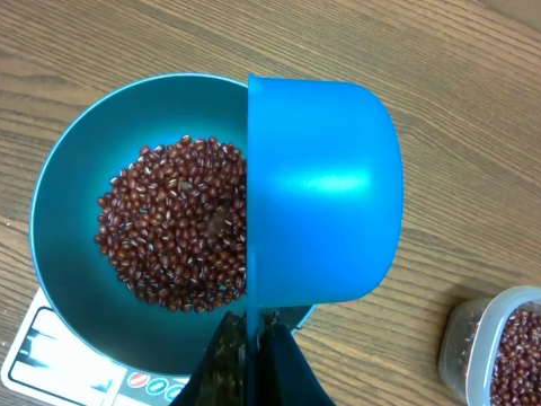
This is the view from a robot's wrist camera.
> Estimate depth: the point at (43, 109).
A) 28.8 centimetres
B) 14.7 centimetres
A
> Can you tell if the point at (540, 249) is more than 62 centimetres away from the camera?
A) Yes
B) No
B
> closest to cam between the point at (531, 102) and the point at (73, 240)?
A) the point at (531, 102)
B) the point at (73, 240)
B
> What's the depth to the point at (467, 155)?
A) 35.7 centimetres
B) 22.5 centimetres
A
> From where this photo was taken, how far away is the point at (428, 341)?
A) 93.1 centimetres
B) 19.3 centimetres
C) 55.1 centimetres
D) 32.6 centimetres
D
